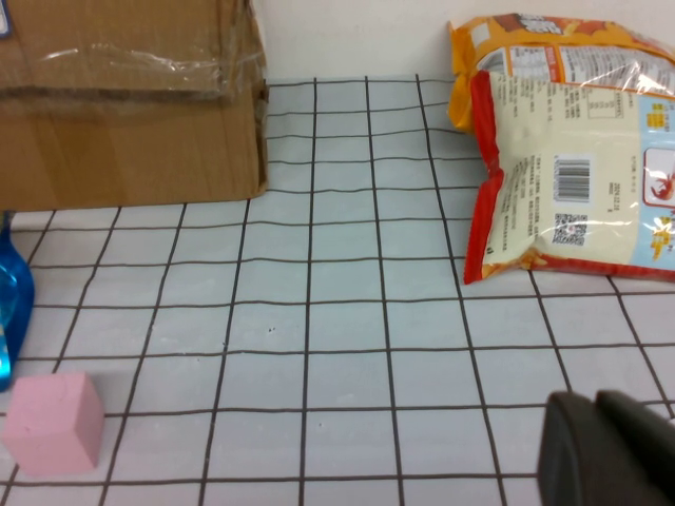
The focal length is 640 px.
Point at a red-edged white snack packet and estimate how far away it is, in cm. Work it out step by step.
Location: (577, 195)
Opposite edges: (569, 84), (569, 270)
Apparent span = 270 - 84 = 186 px
True span ≈ 12.3 cm
Depth = focal length × true span / apparent span = 640 × 12.3 / 186 = 42.3 cm
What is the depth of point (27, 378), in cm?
32.6
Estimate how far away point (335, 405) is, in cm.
35.7
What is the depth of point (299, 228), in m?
0.466
